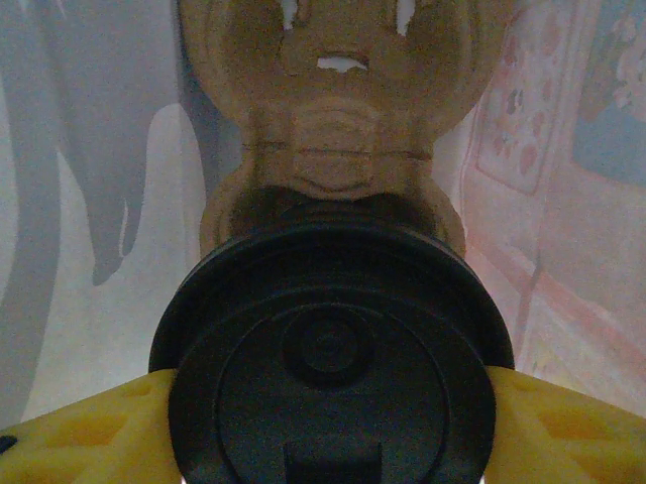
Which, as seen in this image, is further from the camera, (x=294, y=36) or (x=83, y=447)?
(x=294, y=36)

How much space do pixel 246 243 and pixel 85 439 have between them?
1.79 inches

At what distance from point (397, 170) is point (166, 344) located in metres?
0.07

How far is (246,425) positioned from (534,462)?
5.3 cm

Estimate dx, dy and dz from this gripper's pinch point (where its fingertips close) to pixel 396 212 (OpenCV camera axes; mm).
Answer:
(17, -43, 7)

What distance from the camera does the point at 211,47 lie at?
0.281 ft

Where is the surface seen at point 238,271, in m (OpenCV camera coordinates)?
(-0.018, 0.006, 0.083)

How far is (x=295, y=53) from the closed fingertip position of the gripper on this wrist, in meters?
0.08

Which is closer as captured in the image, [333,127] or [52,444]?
[52,444]

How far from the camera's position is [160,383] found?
0.275 feet

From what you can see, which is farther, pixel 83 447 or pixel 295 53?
pixel 295 53

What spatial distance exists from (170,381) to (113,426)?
0.053 ft

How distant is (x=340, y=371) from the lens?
8.0 centimetres

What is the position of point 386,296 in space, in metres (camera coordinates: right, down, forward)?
(0.011, 0.010, 0.073)

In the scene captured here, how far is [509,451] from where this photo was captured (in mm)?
75

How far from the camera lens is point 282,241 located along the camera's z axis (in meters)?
0.08

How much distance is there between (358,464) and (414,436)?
14 millimetres

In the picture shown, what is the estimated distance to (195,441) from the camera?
79mm

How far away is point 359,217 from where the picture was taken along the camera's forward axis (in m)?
0.08

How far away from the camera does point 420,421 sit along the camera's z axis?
0.08 metres

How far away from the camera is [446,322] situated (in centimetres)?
7.4

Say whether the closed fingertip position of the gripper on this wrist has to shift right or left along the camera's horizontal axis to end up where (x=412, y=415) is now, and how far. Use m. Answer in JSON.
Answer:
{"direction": "right", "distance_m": 0.017}

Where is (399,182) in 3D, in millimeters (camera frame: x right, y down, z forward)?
(18, -15, 95)
